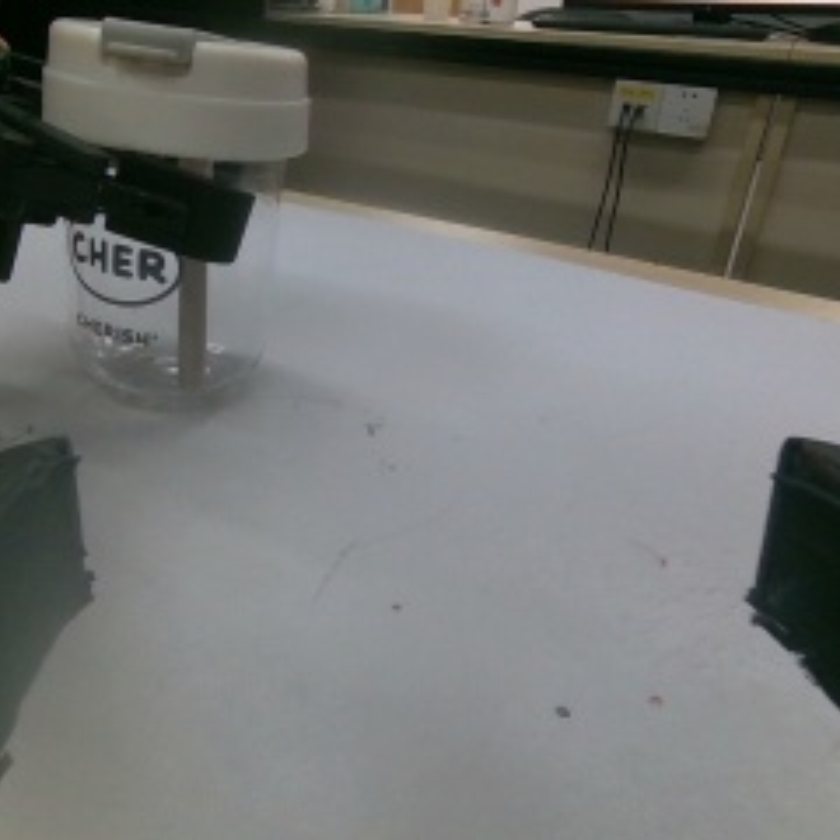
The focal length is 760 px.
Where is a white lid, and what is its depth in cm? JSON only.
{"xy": [166, 92], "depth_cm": 21.1}
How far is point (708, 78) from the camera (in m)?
1.269
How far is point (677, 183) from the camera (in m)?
1.382
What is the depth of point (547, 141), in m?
1.452
